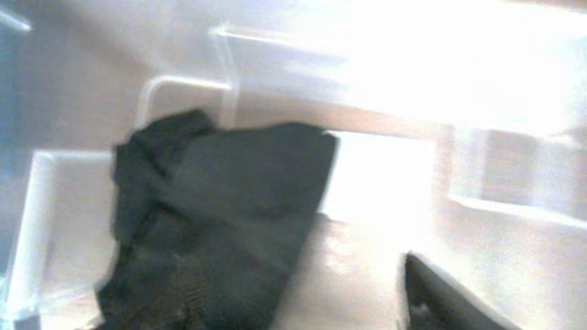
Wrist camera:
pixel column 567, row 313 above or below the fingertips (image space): below
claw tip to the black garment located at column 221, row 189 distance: 13.4 cm
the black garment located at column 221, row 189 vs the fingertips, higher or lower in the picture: higher
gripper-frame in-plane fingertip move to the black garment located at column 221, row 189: 5.1 cm to the left and 3.6 cm down
